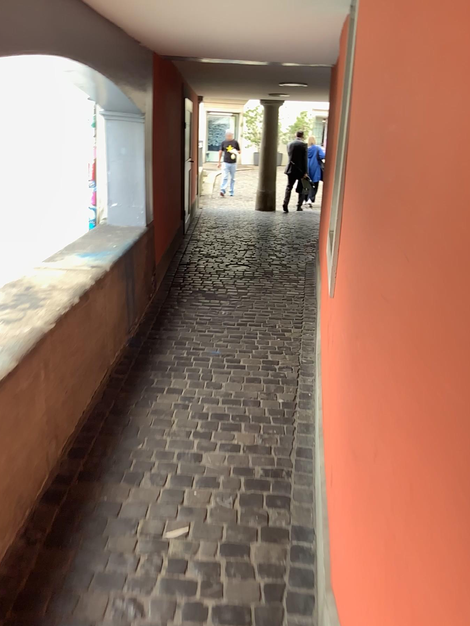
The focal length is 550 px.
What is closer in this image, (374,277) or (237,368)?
(374,277)

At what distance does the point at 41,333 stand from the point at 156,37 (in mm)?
2223

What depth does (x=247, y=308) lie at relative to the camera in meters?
4.54

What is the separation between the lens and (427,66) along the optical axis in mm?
825

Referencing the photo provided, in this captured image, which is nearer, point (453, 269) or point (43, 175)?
point (453, 269)

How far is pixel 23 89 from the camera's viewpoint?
437 cm

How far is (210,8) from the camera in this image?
262 centimetres

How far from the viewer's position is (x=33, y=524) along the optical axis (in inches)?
78.4

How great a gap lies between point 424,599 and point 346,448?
635 millimetres

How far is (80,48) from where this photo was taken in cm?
256

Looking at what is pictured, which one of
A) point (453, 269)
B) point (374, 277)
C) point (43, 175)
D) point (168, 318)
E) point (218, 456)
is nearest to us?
point (453, 269)

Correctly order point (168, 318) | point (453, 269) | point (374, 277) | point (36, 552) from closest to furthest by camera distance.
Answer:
point (453, 269) → point (374, 277) → point (36, 552) → point (168, 318)

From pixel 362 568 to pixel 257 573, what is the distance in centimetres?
71

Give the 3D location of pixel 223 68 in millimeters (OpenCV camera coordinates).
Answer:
(-97, -2130, 4777)

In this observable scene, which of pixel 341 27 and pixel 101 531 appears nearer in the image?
pixel 101 531

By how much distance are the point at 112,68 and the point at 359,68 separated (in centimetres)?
220

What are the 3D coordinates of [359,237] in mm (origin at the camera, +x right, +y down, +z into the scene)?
(302, -182, 1342)

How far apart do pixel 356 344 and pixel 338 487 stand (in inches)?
18.9

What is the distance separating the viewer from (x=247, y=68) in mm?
4765

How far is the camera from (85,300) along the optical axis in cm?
269

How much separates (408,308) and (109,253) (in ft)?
9.10

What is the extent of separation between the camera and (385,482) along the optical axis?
1031 millimetres

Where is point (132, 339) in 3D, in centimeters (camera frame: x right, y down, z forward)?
(-70, 18, 380)
